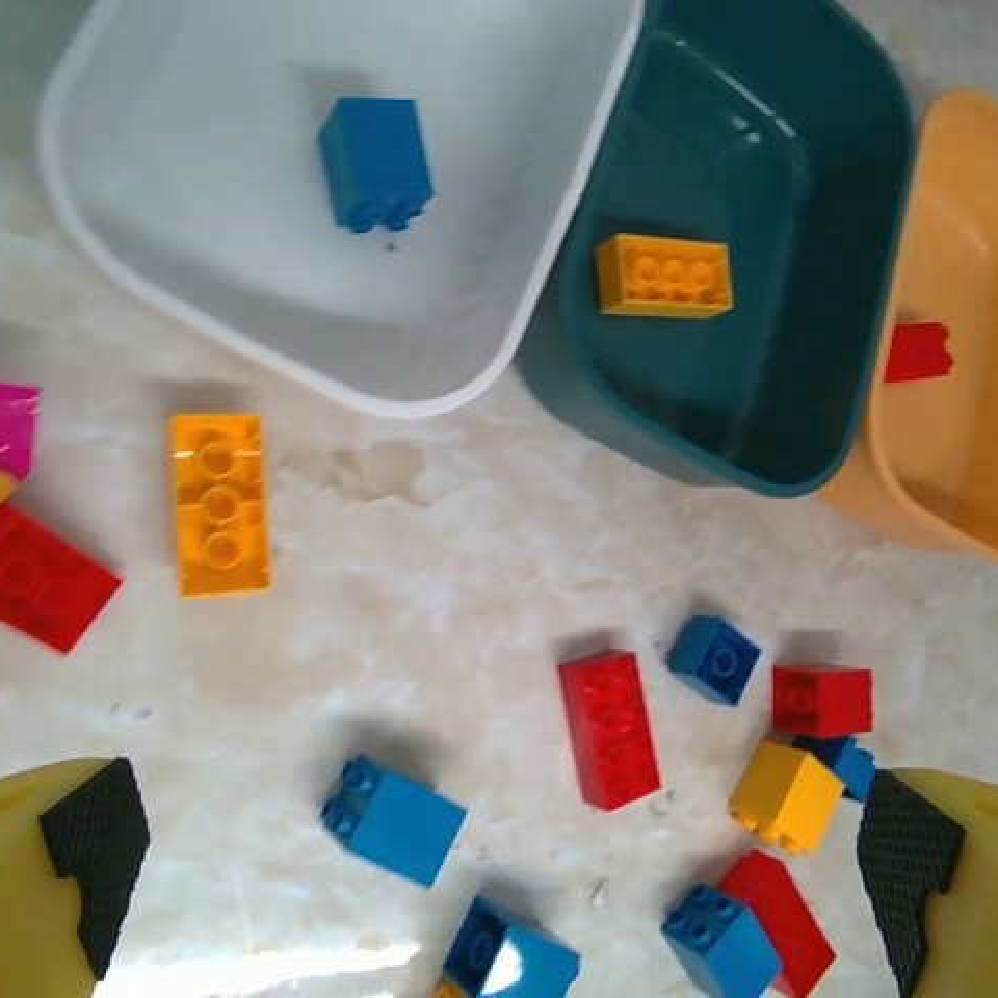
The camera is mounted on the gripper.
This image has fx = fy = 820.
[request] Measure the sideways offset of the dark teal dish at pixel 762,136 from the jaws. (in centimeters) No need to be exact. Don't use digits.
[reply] Right by fourteen centimetres
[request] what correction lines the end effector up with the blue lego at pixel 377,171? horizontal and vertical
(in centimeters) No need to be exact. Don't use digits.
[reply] Left by five centimetres and up by five centimetres
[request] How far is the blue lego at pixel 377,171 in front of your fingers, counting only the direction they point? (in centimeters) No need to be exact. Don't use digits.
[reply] Twenty-six centimetres
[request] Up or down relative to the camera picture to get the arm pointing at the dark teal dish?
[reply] Up
